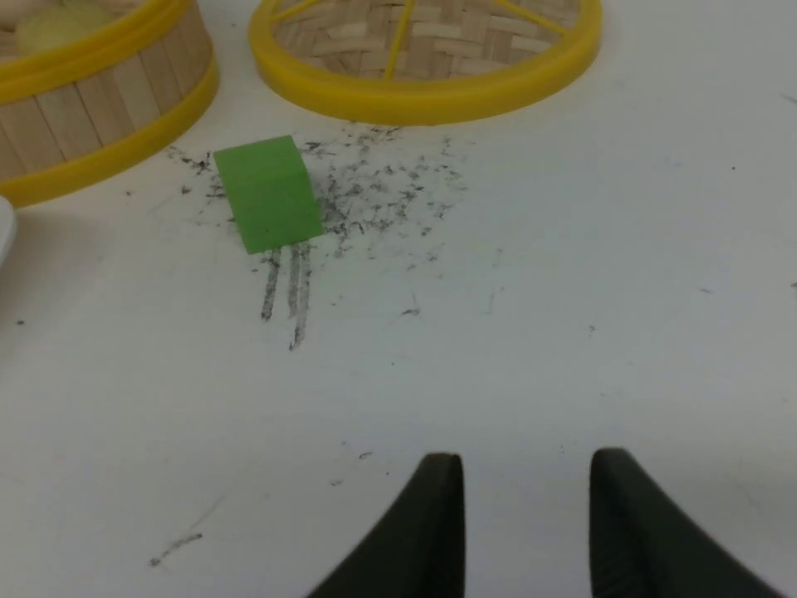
Input: Guess how far the green cube near 266,181 is from the lens.
Output: 31.7 cm
Input: How wide must the gripper open to fit around the green cube near 266,181?
Output: 3.4 cm
